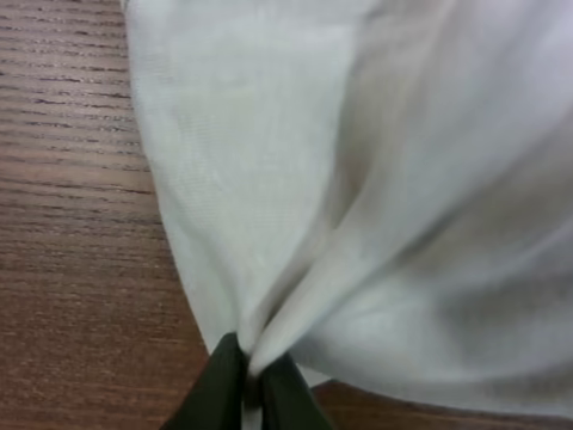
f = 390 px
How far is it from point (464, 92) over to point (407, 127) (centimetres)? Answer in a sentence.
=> Point (464, 92) and point (407, 127) are 1.5 centimetres apart.
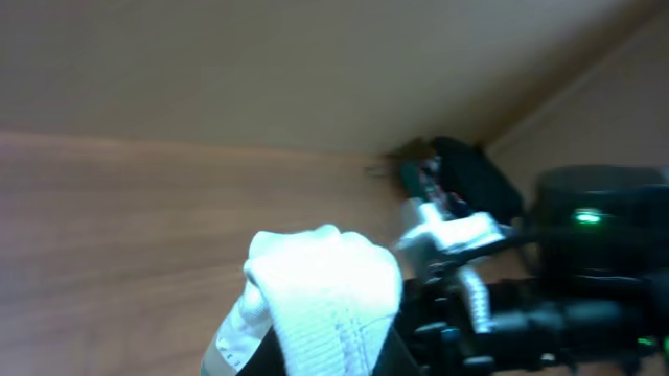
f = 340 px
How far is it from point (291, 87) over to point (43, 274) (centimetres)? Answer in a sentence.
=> Point (291, 87) and point (43, 274) are 39.1 centimetres apart.
